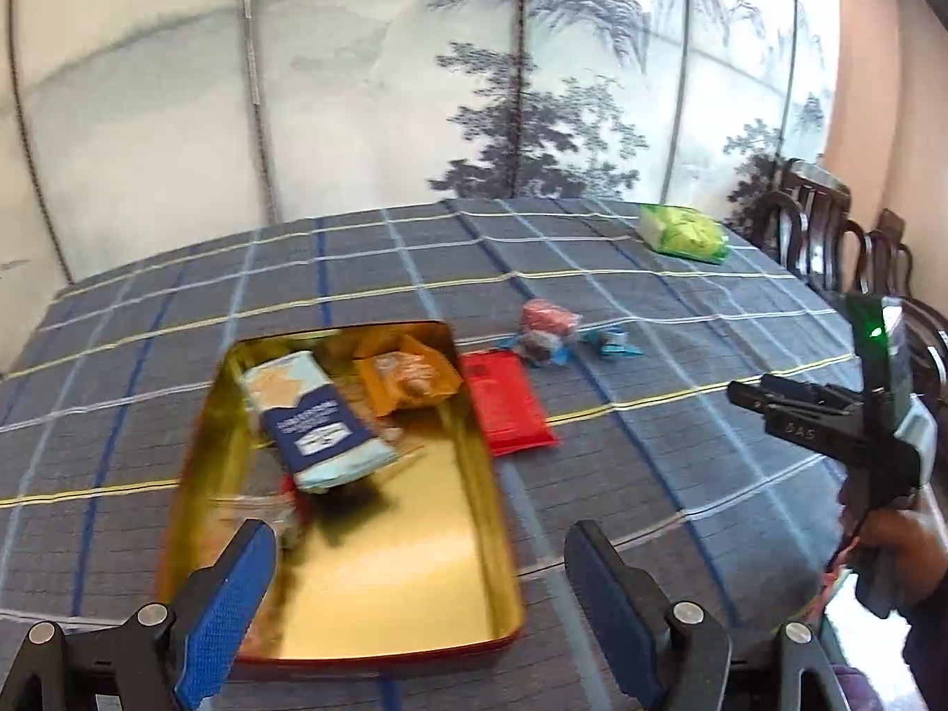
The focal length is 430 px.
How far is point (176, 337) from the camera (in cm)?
41.2
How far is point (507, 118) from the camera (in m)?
0.701
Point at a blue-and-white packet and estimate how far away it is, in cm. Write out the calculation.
Pixel: (319, 424)
Opposite edges: (273, 444), (345, 400)
Size in pixels = √((345 - 273)² + (444 - 400)²) = 84 px
True size ≈ 5.4 cm
Depth = focal length × true size / size in pixels = 430 × 5.4 / 84 = 27.6 cm
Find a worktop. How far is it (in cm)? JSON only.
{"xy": [669, 466], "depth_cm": 28.1}
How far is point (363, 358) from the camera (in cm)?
34.1
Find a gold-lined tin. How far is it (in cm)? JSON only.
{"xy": [354, 606], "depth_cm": 22.0}
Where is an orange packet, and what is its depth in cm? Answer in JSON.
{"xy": [407, 375], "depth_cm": 30.4}
